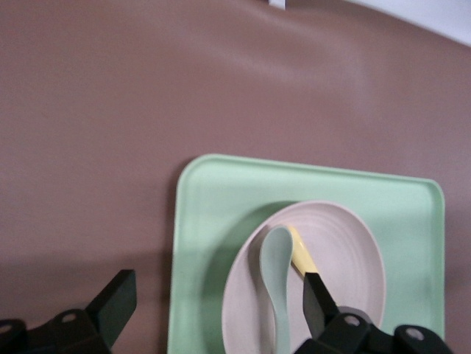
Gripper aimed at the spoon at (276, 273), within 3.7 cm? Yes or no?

No

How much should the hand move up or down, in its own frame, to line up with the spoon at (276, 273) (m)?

0.023 m down

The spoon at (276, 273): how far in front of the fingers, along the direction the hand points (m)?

0.075 m

